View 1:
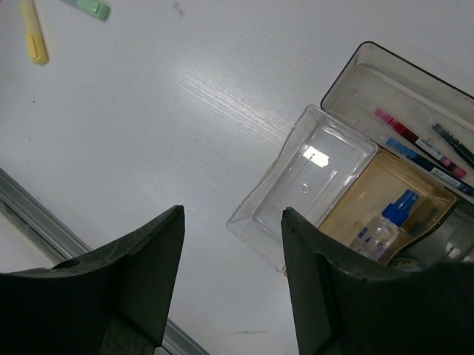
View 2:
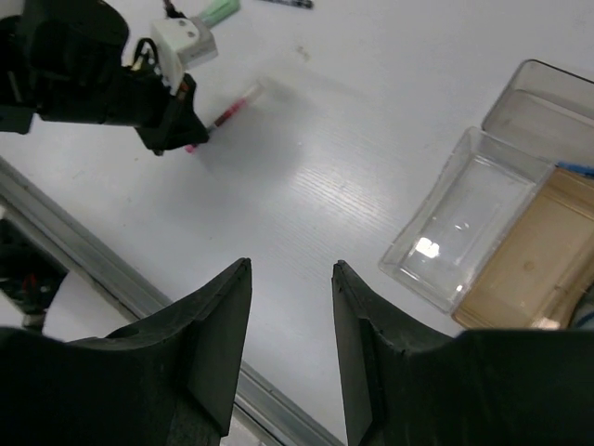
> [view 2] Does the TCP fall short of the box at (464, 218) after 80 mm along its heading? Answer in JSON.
{"estimate": true}
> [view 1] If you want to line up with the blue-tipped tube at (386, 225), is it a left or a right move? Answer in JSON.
{"estimate": "right"}
